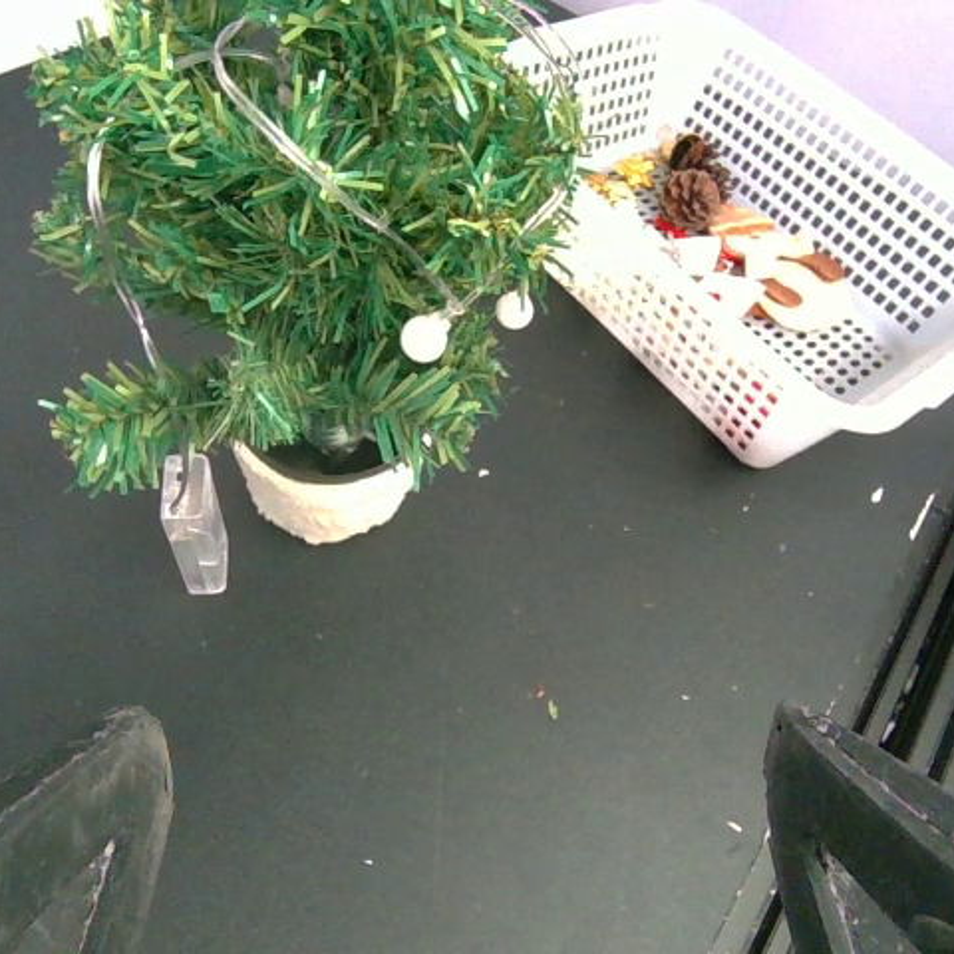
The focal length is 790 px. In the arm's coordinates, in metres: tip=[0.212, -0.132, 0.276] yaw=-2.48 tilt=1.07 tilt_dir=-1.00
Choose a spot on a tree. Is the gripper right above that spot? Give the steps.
Tree: at (396, 94)
Spot straight below the gripper: (359, 948)
Error right in the picture ≈ -0.019 m, after correcting for the viewing angle (in raw pixels, the point is right of the landing spot)
Error up in the picture ≈ 0.179 m
Picture right, in the arm's axes = (cos(yaw), sin(yaw)) = (cos(-2.48), sin(-2.48)) = (-0.789, -0.614)
Picture up, in the arm's axes = (-sin(yaw), cos(yaw)) = (0.614, -0.789)
Move = error right · picture right + error up · picture up = -0.019 · (-0.789, -0.614) + 0.179 · (0.614, -0.789) = (0.125, -0.130) m
Goal = tip + move = (0.212, -0.132) + (0.125, -0.130) = (0.337, -0.262) m
Distance to move = √(0.125² + (-0.130)²) = 0.180 m
Lined up (within 0.02 m)? 0.180 ≥ 0.02, so no
